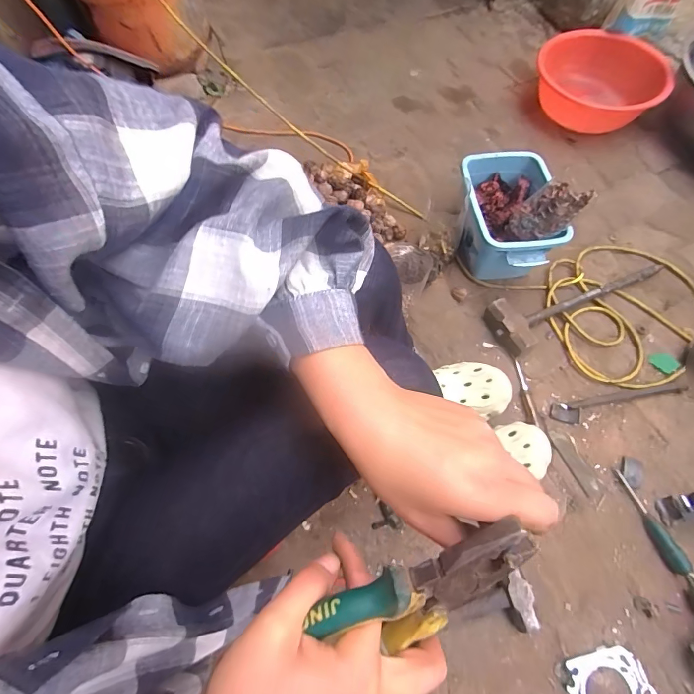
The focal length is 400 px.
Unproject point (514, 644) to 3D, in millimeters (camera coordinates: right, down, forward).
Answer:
(269, 477, 637)

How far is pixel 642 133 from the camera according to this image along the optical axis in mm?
1051

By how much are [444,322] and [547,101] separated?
727 millimetres

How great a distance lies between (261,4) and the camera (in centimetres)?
140.4

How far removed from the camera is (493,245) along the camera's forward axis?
2.682 ft

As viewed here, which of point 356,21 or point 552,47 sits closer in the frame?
point 552,47

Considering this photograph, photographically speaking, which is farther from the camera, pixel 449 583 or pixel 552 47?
pixel 552 47

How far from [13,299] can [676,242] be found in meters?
1.244

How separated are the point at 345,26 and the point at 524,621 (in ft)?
5.733

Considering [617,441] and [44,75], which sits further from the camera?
[617,441]

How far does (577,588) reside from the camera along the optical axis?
66.2 cm

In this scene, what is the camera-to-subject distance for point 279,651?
0.202m

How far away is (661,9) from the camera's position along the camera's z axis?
1.058 m

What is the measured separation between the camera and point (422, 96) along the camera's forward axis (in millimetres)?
1215

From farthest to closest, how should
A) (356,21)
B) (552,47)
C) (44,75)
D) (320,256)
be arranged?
(356,21) > (552,47) > (320,256) > (44,75)

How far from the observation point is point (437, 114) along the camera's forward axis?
1.187m

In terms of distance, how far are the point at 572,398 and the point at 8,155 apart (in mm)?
893

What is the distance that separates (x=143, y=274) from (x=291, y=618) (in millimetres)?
231

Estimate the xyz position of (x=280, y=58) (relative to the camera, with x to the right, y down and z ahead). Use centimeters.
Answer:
(-22.2, -97.0, 133.3)

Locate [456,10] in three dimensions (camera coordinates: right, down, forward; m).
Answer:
(0.376, -1.151, 1.358)

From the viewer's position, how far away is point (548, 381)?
826 millimetres

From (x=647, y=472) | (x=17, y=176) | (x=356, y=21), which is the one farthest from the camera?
(x=356, y=21)

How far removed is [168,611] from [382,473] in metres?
0.214
